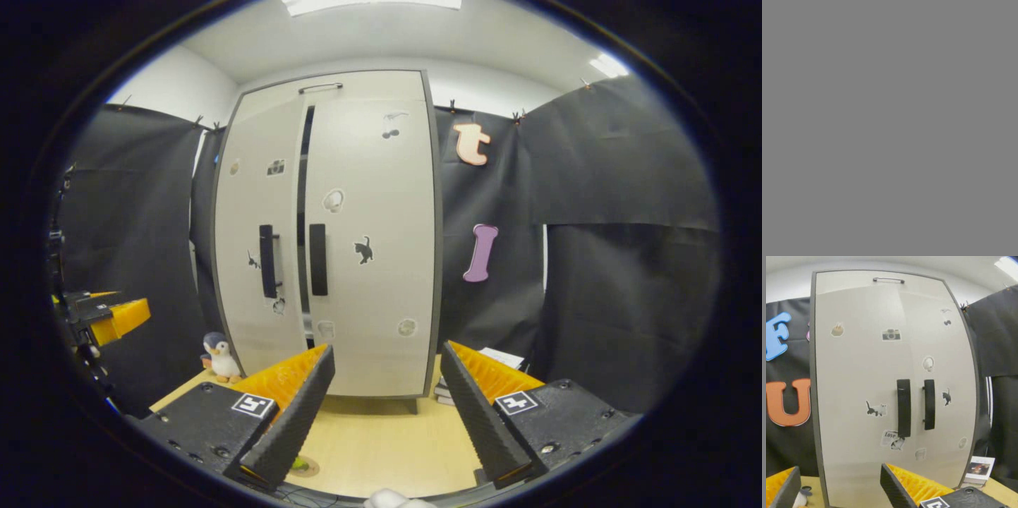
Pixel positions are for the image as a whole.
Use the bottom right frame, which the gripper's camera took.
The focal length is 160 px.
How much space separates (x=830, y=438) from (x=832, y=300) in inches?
17.06

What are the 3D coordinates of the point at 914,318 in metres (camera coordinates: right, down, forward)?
(0.075, -0.200, 0.427)

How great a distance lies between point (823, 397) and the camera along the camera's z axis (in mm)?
352

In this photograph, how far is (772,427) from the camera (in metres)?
0.73

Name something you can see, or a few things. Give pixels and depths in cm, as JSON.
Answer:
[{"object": "tall pale cabinet", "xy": [867, 379], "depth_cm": 37.4}]

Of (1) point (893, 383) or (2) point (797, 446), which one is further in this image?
(2) point (797, 446)

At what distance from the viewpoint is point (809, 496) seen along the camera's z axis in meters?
0.50

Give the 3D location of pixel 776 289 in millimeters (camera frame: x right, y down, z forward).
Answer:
(-955, -1057, 993)

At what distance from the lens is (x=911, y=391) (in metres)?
0.39

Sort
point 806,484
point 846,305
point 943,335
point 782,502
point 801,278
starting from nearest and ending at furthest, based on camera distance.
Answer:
1. point 782,502
2. point 846,305
3. point 943,335
4. point 806,484
5. point 801,278

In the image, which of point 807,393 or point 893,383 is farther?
point 807,393

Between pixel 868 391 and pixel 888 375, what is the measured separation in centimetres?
6.5

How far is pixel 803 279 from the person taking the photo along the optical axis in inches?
42.84

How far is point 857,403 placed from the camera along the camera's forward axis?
36.4cm

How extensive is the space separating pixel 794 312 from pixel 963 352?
0.98 metres

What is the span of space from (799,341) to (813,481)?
0.99 m

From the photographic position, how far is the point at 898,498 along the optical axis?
0.277 ft

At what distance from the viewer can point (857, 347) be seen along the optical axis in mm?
379
